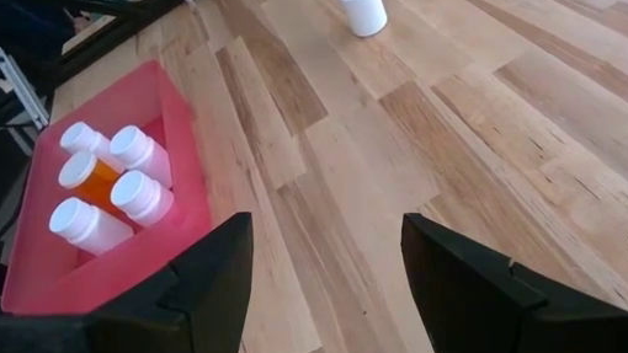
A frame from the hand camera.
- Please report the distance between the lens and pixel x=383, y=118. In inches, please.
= 14.4
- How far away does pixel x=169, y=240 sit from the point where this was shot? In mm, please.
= 337
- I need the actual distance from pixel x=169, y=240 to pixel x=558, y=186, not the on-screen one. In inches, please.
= 11.7
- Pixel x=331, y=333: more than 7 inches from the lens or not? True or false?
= true
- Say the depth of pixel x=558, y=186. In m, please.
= 0.274
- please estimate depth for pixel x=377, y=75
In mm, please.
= 397
